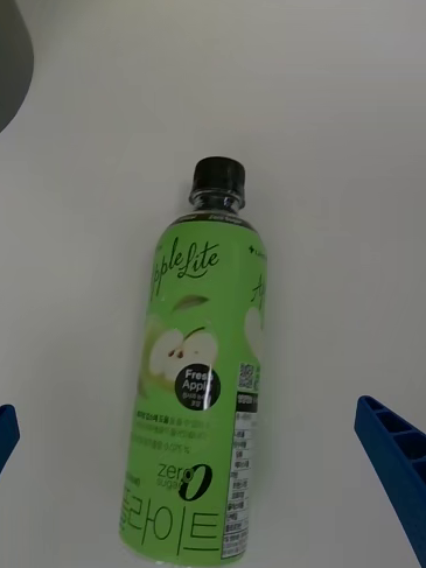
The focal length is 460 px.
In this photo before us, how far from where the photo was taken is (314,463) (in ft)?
0.851

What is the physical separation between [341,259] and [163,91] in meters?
0.167

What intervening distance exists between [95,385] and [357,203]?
0.198 metres

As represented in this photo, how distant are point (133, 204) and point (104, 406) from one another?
0.129 meters

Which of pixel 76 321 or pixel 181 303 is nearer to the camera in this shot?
pixel 181 303

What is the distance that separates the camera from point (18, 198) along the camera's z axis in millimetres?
306

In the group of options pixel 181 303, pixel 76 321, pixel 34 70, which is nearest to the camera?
pixel 181 303

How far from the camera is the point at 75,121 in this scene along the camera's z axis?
31.7cm

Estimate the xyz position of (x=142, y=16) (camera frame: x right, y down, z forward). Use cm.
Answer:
(-5.2, -19.7, 33.3)

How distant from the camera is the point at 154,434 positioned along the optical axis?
21.0 cm

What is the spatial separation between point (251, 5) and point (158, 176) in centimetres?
14.7

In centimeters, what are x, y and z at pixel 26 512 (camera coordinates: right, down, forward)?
(-10.9, 13.4, 26.2)

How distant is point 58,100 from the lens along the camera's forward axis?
32.2 cm

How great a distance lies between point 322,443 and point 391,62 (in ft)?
0.825

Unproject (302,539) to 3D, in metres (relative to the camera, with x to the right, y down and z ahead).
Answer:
(0.049, 0.140, 0.251)

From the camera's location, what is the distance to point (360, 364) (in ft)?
0.885

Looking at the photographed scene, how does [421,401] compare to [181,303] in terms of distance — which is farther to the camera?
[421,401]

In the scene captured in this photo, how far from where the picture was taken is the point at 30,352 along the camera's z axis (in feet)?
0.926

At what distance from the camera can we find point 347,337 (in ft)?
0.897

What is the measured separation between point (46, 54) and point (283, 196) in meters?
0.206

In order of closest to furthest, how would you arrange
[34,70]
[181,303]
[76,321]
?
[181,303] < [76,321] < [34,70]

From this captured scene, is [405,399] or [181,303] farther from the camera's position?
[405,399]

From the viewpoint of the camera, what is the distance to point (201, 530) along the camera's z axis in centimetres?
19.8
